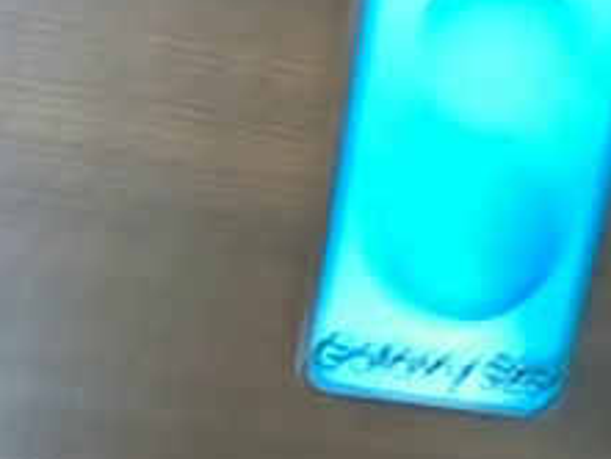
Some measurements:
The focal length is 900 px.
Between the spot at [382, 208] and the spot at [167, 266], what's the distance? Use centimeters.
5.9 cm
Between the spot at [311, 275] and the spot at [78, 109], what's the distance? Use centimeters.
7.0 cm
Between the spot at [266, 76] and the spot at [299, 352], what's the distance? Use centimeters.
7.5 cm
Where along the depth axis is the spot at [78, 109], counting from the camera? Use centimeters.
23.5 cm
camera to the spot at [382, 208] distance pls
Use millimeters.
231 mm
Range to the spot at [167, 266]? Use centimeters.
24.7 cm
